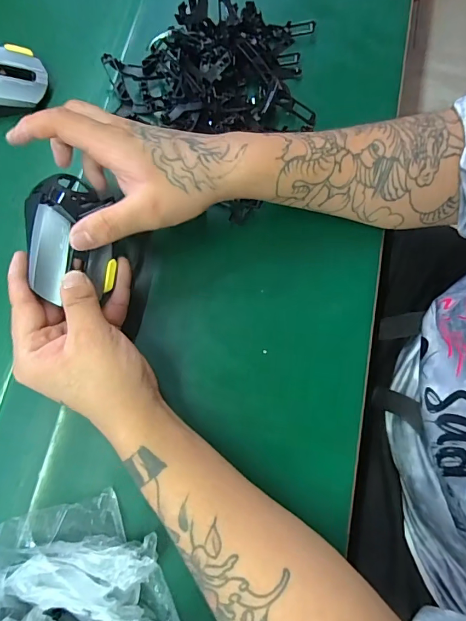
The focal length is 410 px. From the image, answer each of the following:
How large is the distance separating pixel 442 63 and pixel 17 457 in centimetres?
156.8

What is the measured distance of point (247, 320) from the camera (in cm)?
37.3

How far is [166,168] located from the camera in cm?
28.4

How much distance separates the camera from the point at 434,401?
0.359 meters

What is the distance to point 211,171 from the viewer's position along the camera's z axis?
11.66 inches

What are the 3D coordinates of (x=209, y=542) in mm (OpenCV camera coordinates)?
(-16, 150, 271)

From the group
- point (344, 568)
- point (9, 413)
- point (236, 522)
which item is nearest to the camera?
point (236, 522)

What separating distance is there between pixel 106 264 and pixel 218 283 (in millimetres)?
106

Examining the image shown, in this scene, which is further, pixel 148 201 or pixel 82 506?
pixel 82 506

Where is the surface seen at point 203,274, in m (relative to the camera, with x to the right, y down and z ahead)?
(-0.028, -0.034, 0.374)

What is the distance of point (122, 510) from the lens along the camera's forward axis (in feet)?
1.053

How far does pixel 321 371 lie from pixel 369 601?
0.532 ft

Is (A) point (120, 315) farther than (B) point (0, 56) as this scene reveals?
No

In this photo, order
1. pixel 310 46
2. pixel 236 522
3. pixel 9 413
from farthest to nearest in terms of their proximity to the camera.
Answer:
pixel 310 46 > pixel 9 413 > pixel 236 522

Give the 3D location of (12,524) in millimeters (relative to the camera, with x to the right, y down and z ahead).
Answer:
(-157, 152, 286)

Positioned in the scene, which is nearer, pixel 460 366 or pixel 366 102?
pixel 460 366

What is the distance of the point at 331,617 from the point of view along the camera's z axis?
0.859 feet

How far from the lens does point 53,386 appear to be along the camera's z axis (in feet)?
0.895

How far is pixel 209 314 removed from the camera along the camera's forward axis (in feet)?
1.212

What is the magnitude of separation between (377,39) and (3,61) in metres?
0.406

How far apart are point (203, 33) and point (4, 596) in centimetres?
51.2

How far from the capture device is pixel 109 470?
329 millimetres

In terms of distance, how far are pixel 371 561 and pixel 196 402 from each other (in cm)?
21.7
